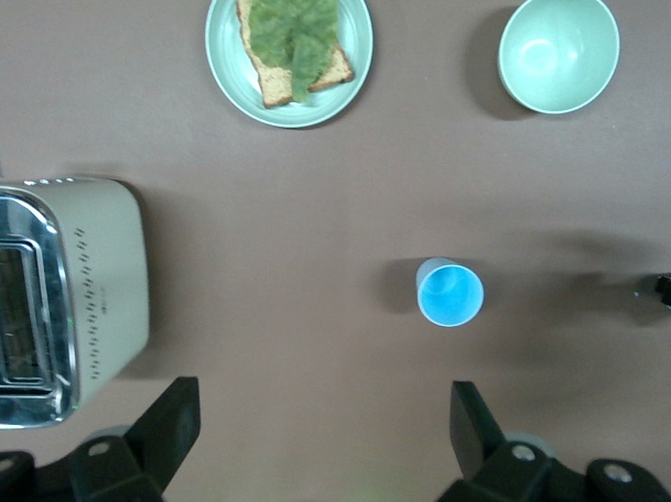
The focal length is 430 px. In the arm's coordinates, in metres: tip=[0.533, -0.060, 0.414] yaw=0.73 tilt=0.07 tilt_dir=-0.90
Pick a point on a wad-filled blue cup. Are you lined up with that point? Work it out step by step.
Wad-filled blue cup: pixel (451, 290)
Going straight down, the gripper lands at: (346, 238)
Offset right in the image: about 0.140 m
Offset up in the image: about -0.070 m
Image right, in the arm's axes = (cos(yaw), sin(yaw)) = (cos(0.73), sin(0.73)) = (0.745, 0.667)
Image up, in the arm's axes = (-sin(yaw), cos(yaw)) = (-0.667, 0.745)
Move = offset right * image right + offset up * image up = 0.140 * (0.745, 0.667) + (-0.070) * (-0.667, 0.745) = (0.151, 0.041) m
Target = tip + move = (0.533, -0.060) + (0.151, 0.041) = (0.684, -0.019) m
Distance to move = sqrt(0.151^2 + 0.041^2) = 0.156 m
Lined up (within 0.02 m)? 0.156 >= 0.02, so no
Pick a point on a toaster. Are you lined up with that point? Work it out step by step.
Toaster: pixel (71, 251)
Going straight down, the gripper lands at: (346, 238)
Offset right in the image: about -0.269 m
Offset up in the image: about 0.016 m (measured in the arm's xy plane; from this camera angle, the point appears below the landing spot)
Image right, in the arm's axes = (cos(yaw), sin(yaw)) = (cos(0.73), sin(0.73)) = (0.745, 0.667)
Image up, in the arm's axes = (-sin(yaw), cos(yaw)) = (-0.667, 0.745)
Move = offset right * image right + offset up * image up = -0.269 * (0.745, 0.667) + 0.016 * (-0.667, 0.745) = (-0.211, -0.168) m
Target = tip + move = (0.533, -0.060) + (-0.211, -0.168) = (0.322, -0.228) m
Distance to move = sqrt((-0.211)^2 + (-0.168)^2) = 0.270 m
Lined up (within 0.02 m)? 0.270 >= 0.02, so no
